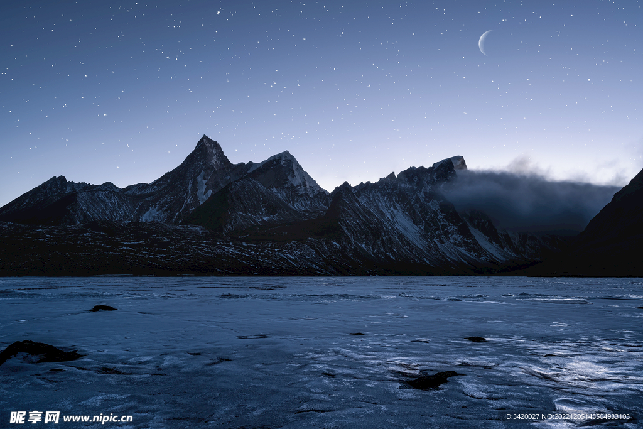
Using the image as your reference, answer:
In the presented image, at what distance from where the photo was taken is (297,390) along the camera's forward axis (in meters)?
11.6

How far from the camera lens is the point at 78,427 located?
8719mm

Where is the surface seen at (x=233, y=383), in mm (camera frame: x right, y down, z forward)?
(-2782, 5365, 12453)

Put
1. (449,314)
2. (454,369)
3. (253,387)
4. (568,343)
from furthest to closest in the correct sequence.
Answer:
(449,314)
(568,343)
(454,369)
(253,387)

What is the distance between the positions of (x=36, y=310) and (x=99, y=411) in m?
32.8

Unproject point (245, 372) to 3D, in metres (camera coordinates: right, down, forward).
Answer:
(-2.68, 5.57, 13.80)

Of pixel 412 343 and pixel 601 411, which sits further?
pixel 412 343

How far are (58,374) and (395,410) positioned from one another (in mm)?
11319

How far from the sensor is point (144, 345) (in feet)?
61.7

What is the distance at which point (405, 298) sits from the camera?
6200cm

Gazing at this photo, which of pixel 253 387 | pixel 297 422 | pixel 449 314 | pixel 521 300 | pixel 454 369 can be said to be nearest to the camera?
pixel 297 422

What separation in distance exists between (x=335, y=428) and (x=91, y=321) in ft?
82.9

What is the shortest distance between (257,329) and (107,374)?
12369mm

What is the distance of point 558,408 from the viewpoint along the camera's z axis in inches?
396

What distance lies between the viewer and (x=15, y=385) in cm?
1189

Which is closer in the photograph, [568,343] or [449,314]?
[568,343]

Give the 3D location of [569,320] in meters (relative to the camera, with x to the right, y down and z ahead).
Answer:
(20.17, 8.59, 31.92)

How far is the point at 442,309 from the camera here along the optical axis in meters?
42.0

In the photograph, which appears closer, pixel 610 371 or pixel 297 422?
pixel 297 422

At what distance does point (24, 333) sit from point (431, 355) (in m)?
21.6

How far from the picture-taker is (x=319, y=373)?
13773mm

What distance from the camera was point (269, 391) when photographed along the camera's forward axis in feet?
38.0

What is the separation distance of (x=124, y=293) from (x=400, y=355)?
63852mm
